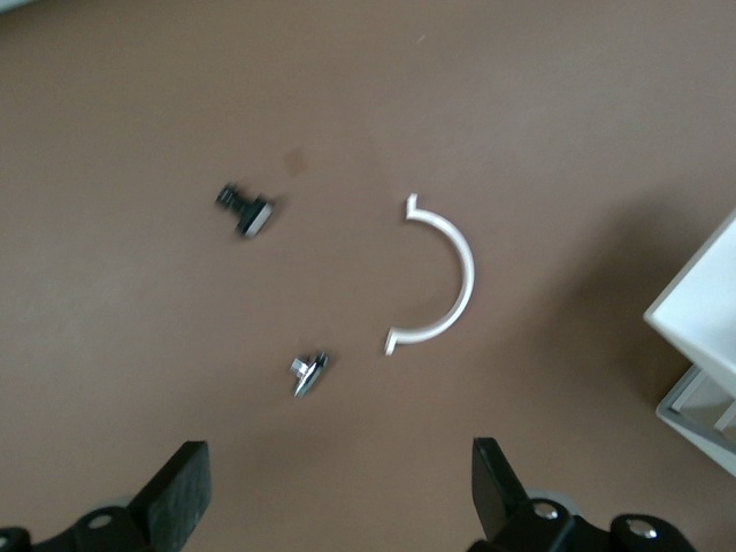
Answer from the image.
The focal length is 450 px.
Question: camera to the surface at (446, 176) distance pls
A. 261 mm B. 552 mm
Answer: B

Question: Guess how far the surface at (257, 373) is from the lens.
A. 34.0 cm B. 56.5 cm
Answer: B

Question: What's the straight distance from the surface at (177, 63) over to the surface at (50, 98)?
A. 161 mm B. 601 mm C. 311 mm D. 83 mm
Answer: A

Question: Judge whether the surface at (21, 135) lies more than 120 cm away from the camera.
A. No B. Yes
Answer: A

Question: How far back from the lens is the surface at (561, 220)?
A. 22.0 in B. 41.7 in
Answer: A

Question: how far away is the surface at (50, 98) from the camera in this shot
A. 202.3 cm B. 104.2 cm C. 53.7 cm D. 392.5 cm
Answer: C

